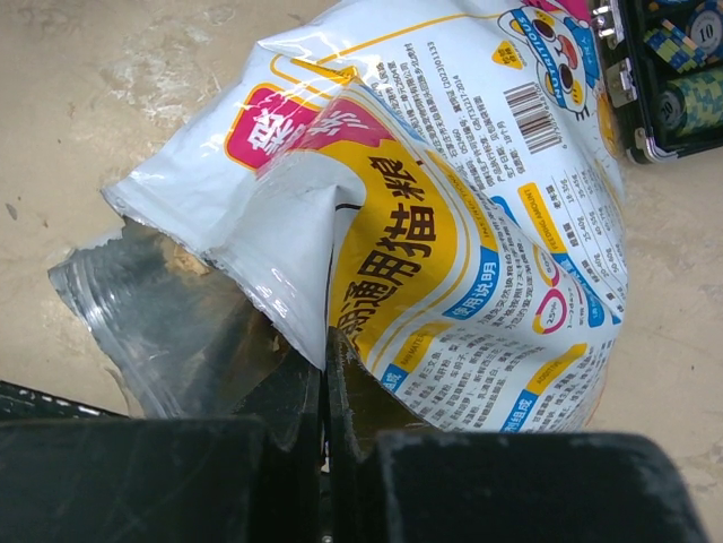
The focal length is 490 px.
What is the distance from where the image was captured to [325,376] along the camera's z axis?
0.107m

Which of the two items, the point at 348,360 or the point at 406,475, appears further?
the point at 348,360

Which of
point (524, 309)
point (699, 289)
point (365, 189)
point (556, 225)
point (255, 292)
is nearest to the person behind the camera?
point (255, 292)

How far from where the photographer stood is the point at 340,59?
0.201m

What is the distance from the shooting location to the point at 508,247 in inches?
7.11

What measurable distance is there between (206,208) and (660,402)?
388mm

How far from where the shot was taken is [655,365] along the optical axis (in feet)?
1.311

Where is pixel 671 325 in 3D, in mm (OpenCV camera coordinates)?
(241, 42, 397)

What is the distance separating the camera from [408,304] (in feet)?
0.542

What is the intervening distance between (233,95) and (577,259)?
160 millimetres

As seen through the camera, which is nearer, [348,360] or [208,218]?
[348,360]

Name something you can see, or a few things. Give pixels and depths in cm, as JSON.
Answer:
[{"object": "bag", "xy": [451, 215], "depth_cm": 16.4}]

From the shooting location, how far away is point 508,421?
0.200 m

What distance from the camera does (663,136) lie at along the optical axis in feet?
1.134

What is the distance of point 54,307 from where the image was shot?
15.12 inches

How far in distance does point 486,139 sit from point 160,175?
0.438ft

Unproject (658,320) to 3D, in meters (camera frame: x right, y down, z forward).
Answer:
(0.231, 0.039, 0.396)

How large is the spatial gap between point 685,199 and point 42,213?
1.651ft
